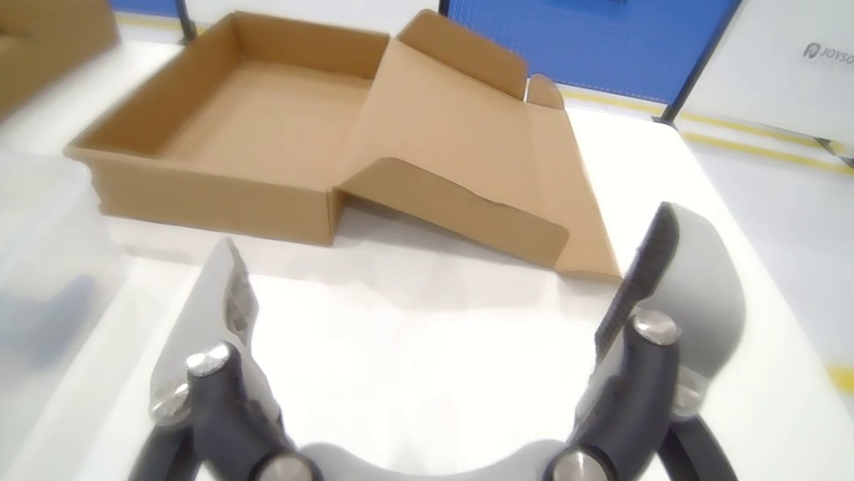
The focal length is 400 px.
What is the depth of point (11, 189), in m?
0.248
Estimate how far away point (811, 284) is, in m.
1.669
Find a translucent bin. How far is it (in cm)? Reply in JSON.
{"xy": [28, 266], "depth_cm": 20.3}
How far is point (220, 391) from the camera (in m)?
0.074
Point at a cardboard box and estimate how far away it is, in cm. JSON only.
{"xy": [271, 119], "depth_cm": 45.8}
